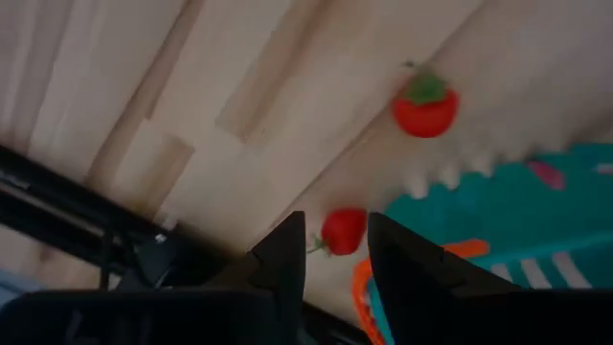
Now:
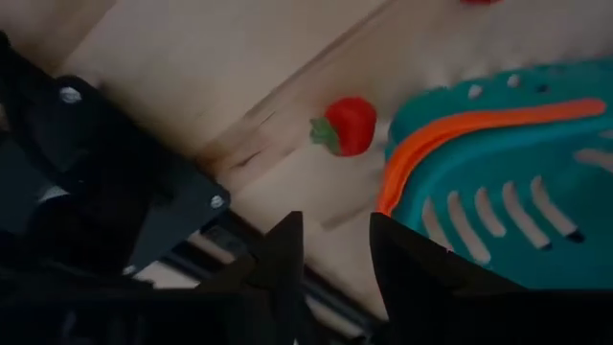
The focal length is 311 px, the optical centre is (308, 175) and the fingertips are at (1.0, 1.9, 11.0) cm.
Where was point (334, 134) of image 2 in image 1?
[328, 241]
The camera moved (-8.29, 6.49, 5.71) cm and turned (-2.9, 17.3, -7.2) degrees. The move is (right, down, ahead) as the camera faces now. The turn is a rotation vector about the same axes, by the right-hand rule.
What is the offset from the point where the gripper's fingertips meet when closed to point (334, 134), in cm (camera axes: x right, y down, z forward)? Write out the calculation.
In image 1: (328, 241)
Lens distortion: small
Corrected for the turn = (328, 241) rotated by (2.9, -17.3, 7.2) degrees = (225, 222)
Shift in x = 225 - 334 = -109 px
Pixels from centre = 225 - 308 = -83 px
Depth = (focal length * move right - pixels from centre * move ahead) / shift = (311 * (-8.29) - (-83) * 5.71) / (-109) = (-2578.19 - (-473.93)) / (-109) = -2104.26 / (-109) = 19.3 cm
Right of the camera = (x - centre x) * depth / focal length = (334 - 308) * 19.3 / 311 = 1.6 cm
Down from the camera = (y - centre y) * depth / focal length = (134 - 175) * 19.3 / 311 = -2.5 cm
From the fingertips = (right, down, depth) - fingertips = (1.6, -2.5, 19.3) - (1.0, 1.9, 11.0) = (0.6, -4.4, 8.3) cm
Would closing now pinch that exact spot? no
